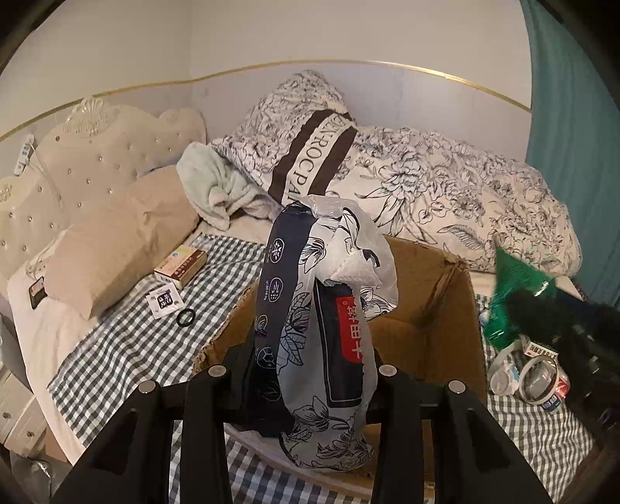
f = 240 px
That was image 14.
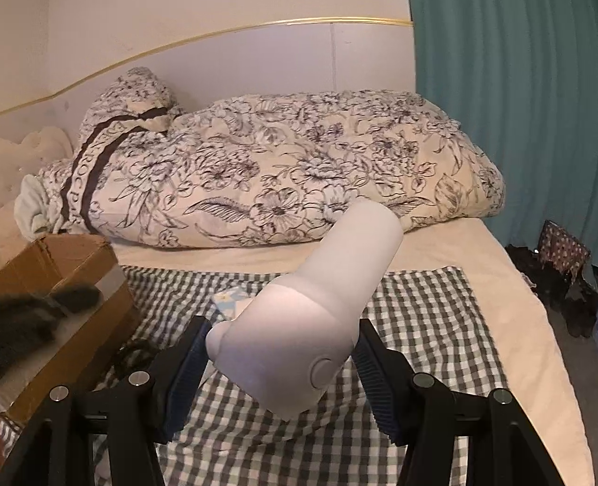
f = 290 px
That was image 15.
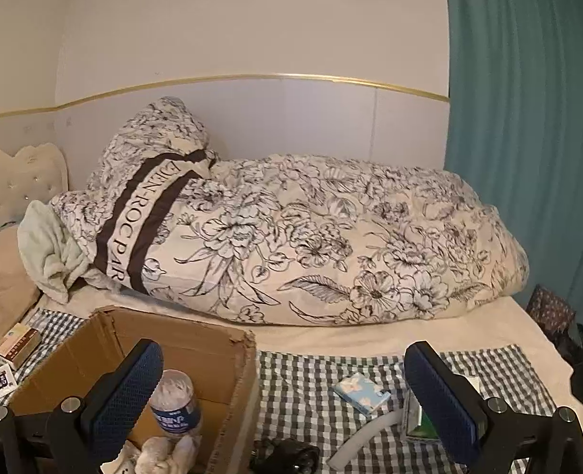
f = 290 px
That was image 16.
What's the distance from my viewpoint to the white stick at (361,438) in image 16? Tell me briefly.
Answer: Estimated at 324 millimetres.
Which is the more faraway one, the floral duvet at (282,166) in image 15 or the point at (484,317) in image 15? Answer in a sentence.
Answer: The floral duvet at (282,166) in image 15 is farther.
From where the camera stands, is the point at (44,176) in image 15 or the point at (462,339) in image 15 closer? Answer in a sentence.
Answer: I'd say the point at (462,339) in image 15.
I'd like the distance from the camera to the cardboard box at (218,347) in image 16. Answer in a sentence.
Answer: It's 327 millimetres away.
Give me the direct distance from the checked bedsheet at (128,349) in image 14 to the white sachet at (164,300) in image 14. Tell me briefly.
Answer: Best guess: 124 millimetres.
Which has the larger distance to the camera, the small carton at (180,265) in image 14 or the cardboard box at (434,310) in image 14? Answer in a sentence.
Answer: The small carton is further away.
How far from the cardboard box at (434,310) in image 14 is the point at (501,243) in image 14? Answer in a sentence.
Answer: That's roughly 329 millimetres.
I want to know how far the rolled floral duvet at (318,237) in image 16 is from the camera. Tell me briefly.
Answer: 584 millimetres or so.
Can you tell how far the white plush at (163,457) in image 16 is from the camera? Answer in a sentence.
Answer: It's about 229 millimetres away.
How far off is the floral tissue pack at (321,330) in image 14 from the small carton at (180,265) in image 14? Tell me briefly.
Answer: Best guess: 456 millimetres.
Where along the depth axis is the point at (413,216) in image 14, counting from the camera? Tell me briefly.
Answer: Somewhere near 467 millimetres.
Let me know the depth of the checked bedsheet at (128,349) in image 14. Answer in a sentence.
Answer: Its depth is about 303 millimetres.
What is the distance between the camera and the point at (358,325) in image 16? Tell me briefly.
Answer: Roughly 573 millimetres from the viewpoint.
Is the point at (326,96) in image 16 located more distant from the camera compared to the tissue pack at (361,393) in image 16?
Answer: yes
